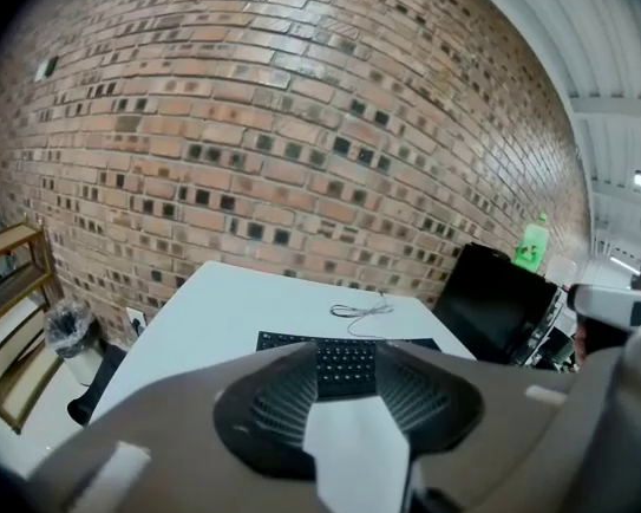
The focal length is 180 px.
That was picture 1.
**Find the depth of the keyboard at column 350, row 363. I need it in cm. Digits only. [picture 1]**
28.2

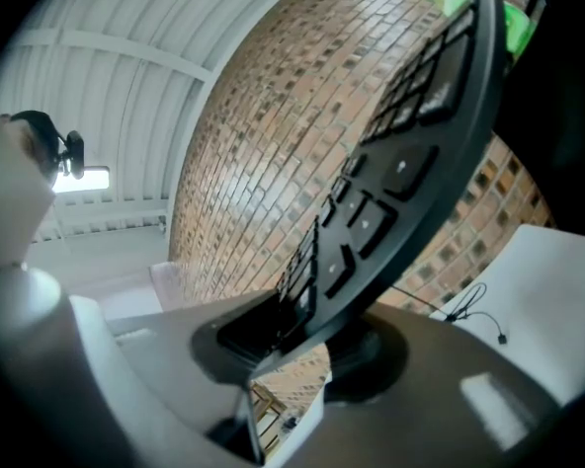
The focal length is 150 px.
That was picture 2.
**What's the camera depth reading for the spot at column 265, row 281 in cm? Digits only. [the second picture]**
66.9

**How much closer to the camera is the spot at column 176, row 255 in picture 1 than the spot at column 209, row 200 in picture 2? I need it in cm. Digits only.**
36.2

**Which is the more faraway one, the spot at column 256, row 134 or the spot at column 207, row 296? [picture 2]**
spot at column 207, row 296

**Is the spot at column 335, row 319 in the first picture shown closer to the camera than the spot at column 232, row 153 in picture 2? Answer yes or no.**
Yes

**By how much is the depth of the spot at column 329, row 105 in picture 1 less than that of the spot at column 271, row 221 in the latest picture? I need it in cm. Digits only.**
19.7

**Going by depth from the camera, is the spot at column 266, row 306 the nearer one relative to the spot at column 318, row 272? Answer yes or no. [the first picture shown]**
Yes

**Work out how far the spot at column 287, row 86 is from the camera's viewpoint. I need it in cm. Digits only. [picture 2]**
44.4

